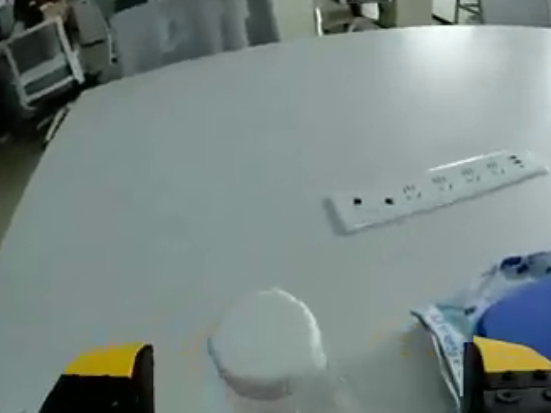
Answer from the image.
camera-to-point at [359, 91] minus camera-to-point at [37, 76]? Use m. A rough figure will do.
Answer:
-1.32
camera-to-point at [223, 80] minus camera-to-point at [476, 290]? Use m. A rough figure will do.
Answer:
0.40
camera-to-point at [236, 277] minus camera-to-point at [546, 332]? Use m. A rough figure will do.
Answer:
0.11
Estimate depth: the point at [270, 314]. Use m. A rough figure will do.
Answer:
0.10
